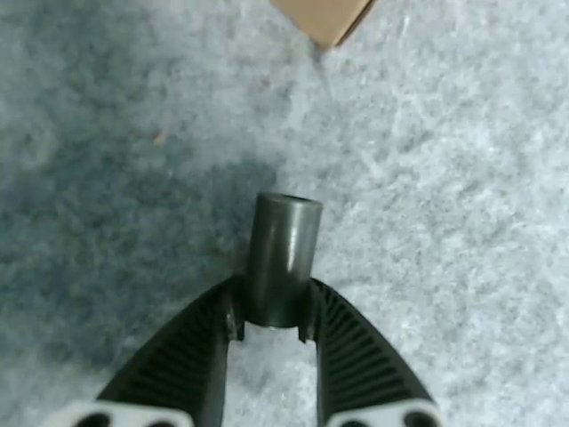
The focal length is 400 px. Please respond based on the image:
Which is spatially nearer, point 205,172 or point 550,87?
point 205,172

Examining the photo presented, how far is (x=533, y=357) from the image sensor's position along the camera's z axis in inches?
6.30

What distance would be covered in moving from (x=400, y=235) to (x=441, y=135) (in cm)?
4.5

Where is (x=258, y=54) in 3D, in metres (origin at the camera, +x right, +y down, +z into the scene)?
(-0.014, -0.056, 0.141)

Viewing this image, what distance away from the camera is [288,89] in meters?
0.14

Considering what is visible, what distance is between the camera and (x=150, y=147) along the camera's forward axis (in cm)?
12.6

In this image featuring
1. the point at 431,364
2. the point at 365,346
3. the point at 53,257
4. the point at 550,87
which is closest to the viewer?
the point at 365,346

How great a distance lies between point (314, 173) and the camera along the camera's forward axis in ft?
0.47

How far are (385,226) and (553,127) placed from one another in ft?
0.32

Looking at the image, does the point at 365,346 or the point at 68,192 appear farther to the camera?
the point at 68,192

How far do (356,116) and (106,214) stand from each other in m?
0.09

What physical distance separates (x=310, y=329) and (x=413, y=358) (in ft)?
0.19

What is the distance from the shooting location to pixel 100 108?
123 millimetres

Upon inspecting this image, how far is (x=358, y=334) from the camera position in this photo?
0.10 meters

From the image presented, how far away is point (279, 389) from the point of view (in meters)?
0.13

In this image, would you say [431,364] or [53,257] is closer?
[53,257]

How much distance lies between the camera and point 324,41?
0.469 feet

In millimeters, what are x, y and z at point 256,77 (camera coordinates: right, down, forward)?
(-14, -47, 140)

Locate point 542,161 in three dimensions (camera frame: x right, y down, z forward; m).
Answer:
(0.107, -0.023, 0.176)

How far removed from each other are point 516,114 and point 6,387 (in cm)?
20.6

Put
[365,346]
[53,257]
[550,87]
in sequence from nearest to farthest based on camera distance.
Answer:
[365,346] → [53,257] → [550,87]

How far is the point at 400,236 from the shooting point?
149 millimetres
